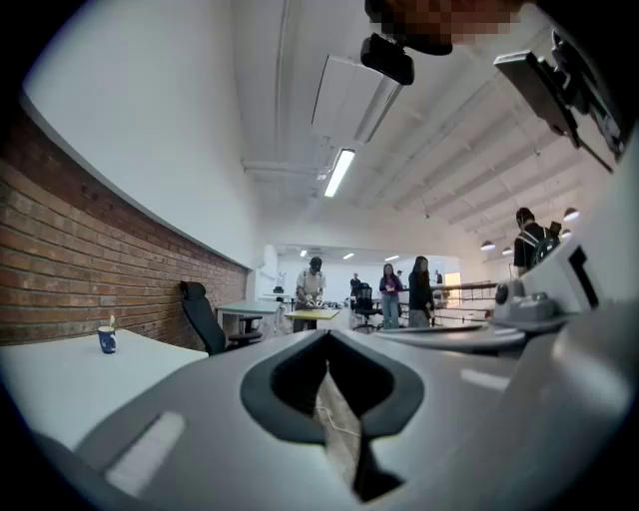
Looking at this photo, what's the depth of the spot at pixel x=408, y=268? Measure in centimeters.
around 475 cm

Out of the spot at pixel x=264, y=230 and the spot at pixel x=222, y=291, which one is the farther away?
the spot at pixel x=264, y=230

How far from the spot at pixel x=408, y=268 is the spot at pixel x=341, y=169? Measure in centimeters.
around 415 cm

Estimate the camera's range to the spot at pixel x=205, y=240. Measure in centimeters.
around 119 cm

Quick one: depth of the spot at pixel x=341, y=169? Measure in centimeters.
around 212 cm

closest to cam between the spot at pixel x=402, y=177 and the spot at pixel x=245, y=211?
the spot at pixel x=245, y=211

